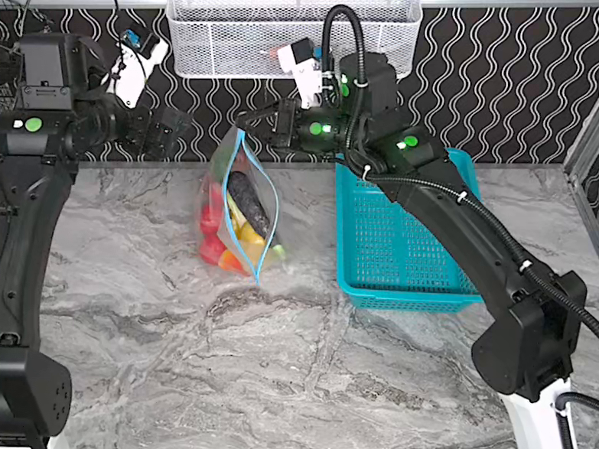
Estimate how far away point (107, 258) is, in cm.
108.4
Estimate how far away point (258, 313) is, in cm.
100.8
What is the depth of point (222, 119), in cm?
70.6
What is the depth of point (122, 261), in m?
1.077
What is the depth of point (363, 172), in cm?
65.6
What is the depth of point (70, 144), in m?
0.559
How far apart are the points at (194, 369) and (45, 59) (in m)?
0.553
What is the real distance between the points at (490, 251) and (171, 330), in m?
0.587
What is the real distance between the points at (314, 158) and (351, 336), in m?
0.369
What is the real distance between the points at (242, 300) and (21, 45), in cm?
58.3
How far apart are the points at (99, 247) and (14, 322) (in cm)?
64.3
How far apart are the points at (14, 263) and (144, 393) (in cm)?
48.4
